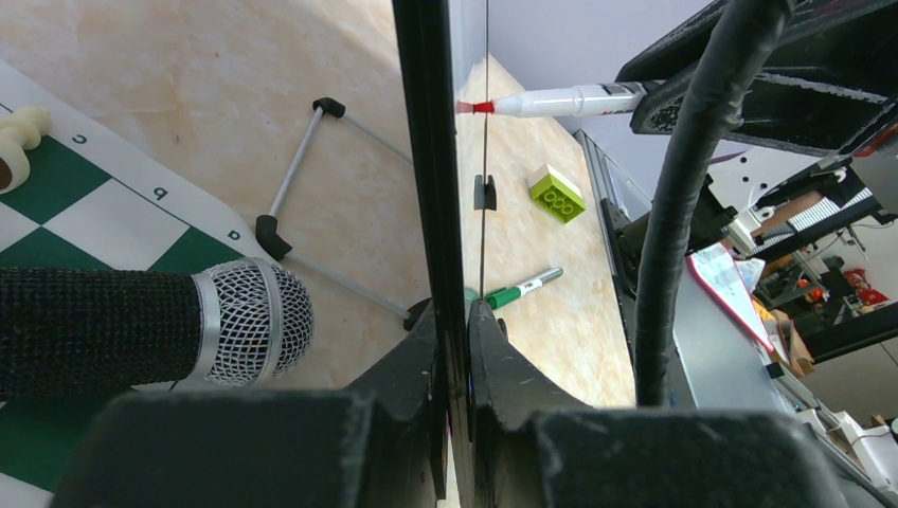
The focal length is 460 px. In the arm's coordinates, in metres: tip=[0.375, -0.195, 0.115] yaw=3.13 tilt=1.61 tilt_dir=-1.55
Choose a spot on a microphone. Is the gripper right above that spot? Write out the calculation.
Microphone: pixel (104, 328)
Spot straight below the gripper: (314, 417)
Error right in the picture ≈ -0.087 m
Error up in the picture ≈ -0.011 m (measured parallel to the ground, though from here the point appears above the landing spot)
Picture right, in the arm's axes = (cos(yaw), sin(yaw)) = (cos(3.13), sin(3.13)) = (-1.000, 0.012)
Picture up, in the arm's axes = (-sin(yaw), cos(yaw)) = (-0.012, -1.000)
Move = error right × picture right + error up × picture up = -0.087 × (-1.000, 0.012) + (-0.011) × (-0.012, -1.000) = (0.087, 0.010) m
Goal = tip + move = (0.375, -0.195) + (0.087, 0.010) = (0.462, -0.185) m
Length of the move = √(0.087² + 0.010²) = 0.088 m
Lined up (within 0.02 m)? 0.088 ≥ 0.02, so no
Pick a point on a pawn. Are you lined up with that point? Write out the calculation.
Pawn: pixel (27, 124)
Spot straight below the gripper: (314, 417)
Error right in the picture ≈ -0.149 m
Error up in the picture ≈ 0.070 m
Picture right, in the arm's axes = (cos(yaw), sin(yaw)) = (cos(3.13), sin(3.13)) = (-1.000, 0.012)
Picture up, in the arm's axes = (-sin(yaw), cos(yaw)) = (-0.012, -1.000)
Move = error right × picture right + error up × picture up = -0.149 × (-1.000, 0.012) + 0.070 × (-0.012, -1.000) = (0.148, -0.072) m
Goal = tip + move = (0.375, -0.195) + (0.148, -0.072) = (0.523, -0.267) m
Length of the move = √(0.148² + (-0.072)²) = 0.165 m
Lined up (within 0.02 m)? 0.165 ≥ 0.02, so no
